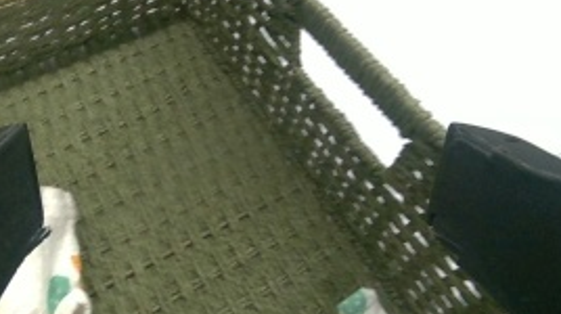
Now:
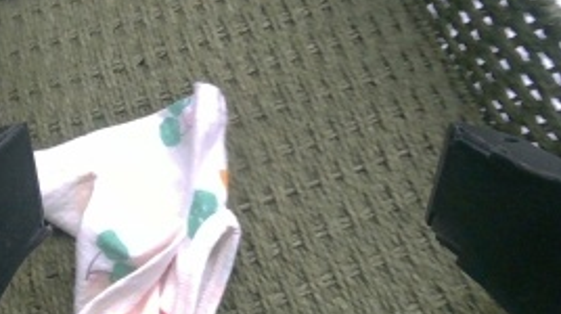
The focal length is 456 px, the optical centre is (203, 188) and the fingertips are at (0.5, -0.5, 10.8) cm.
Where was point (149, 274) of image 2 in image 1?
out of view
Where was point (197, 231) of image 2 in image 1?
[55, 312]
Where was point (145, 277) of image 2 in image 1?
out of view
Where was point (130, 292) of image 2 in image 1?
out of view
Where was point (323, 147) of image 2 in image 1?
[174, 221]
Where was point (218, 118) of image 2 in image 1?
[64, 213]
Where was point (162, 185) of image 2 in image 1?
[24, 277]
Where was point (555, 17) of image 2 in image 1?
[313, 96]
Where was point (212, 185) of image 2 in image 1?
[65, 270]
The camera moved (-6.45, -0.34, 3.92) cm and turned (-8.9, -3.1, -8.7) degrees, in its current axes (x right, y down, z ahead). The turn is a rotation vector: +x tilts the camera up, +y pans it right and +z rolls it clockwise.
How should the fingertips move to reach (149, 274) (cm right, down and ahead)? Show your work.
Match in image 1: out of view, so can't triangulate
Depth: about 19.0 cm
Right of the camera = (x - centre x) * depth / focal length = (149 - 203) * 19.0 / 456 = -2.2 cm
Down from the camera = (y - centre y) * depth / focal length = (274 - 188) * 19.0 / 456 = 3.6 cm
From the fingertips = (right, down, depth) - fingertips = (-2.2, 3.6, 19.0) - (0.5, -0.5, 10.8) = (-2.7, 4.1, 8.2) cm
Between the fingers? no
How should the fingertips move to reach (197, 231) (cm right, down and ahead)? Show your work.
Match in image 1: (55, 312)
Lens distortion: small
With the camera's turn undone = (55, 312) rotated by (8.9, 3.1, 8.7) degrees = (74, 217)
Disparity in x = 74 - 197 = -123 px
Pixels from centre = 74 - 203 = -129 px
Depth = (focal length * move right - pixels from centre * move ahead) / disparity = (456 * (-6.45) - (-129) * 3.92) / (-123) = (-2941.2 - (-505.68)) / (-123) = -2435.52 / (-123) = 19.8 cm
Right of the camera = (x - centre x) * depth / focal length = (197 - 203) * 19.8 / 456 = -0.3 cm
Down from the camera = (y - centre y) * depth / focal length = (231 - 188) * 19.8 / 456 = 1.9 cm
From the fingertips = (right, down, depth) - fingertips = (-0.3, 1.9, 19.8) - (0.5, -0.5, 10.8) = (-0.8, 2.4, 9.0) cm
Between the fingers? no
